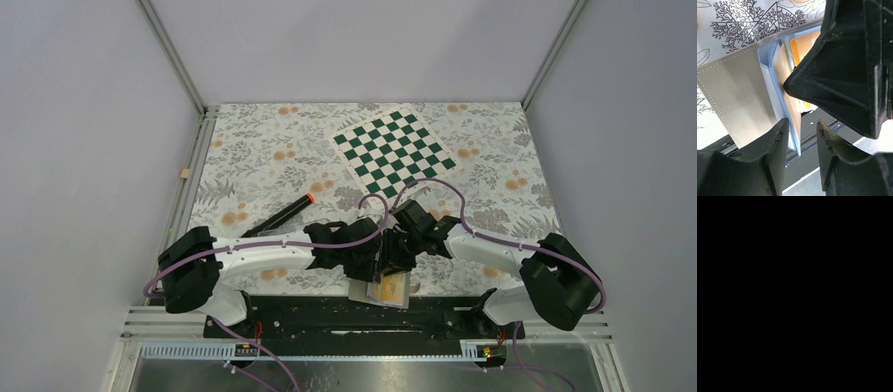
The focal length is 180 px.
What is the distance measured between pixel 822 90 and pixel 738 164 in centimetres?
8.6

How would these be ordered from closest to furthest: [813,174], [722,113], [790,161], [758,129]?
1. [722,113]
2. [758,129]
3. [790,161]
4. [813,174]

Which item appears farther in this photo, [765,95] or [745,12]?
[765,95]

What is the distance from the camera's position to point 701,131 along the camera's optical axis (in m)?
0.186

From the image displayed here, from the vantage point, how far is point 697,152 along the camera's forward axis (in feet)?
0.116

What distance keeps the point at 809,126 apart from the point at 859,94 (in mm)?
157

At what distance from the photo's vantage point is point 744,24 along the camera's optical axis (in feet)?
0.507

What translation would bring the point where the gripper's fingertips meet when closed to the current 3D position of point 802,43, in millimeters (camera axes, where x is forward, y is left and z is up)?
(23, -2, 74)

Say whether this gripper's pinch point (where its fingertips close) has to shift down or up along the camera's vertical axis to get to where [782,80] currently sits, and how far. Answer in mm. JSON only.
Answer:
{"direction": "up", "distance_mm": 35}

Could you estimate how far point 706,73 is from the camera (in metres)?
0.151

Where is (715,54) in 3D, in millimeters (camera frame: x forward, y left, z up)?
(157, 69, 38)

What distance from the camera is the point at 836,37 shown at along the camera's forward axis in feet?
0.242

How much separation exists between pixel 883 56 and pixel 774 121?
15.3 cm

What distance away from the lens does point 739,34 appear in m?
0.157

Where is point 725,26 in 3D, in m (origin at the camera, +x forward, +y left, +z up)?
(0.149, 0.058, 0.060)

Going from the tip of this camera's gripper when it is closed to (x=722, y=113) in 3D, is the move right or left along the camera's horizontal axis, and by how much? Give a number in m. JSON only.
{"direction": "left", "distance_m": 0.074}

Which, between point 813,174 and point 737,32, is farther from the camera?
point 813,174

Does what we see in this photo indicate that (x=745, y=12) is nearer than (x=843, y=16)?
No

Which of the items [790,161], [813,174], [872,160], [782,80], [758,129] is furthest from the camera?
[813,174]

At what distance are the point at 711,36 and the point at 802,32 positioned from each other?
8.0 cm

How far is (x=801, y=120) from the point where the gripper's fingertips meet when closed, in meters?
0.087

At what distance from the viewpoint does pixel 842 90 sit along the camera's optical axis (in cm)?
10.2

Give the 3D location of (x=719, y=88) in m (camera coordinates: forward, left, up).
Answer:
(0.159, 0.067, 0.008)

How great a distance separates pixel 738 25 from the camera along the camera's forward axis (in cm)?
15.3

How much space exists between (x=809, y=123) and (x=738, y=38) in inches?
5.52

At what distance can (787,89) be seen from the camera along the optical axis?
0.142 meters

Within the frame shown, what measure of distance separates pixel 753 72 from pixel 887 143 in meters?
0.335
